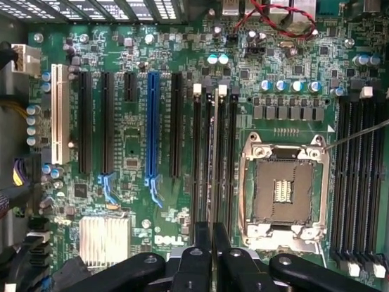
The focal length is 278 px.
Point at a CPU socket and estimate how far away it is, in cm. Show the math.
Location: (282, 190)
Opposite edges: (238, 190), (327, 194)
Apparent size = √((327 − 238)² + (194 − 190)²) = 89 px
Real size ≈ 7.9 cm
Distance from the camera = focal length × real size / apparent size = 278 × 7.9 / 89 = 24.7 cm
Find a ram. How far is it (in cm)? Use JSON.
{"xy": [214, 165], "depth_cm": 24.5}
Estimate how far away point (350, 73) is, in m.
0.235
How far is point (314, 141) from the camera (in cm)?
24.1
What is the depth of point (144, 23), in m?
0.243
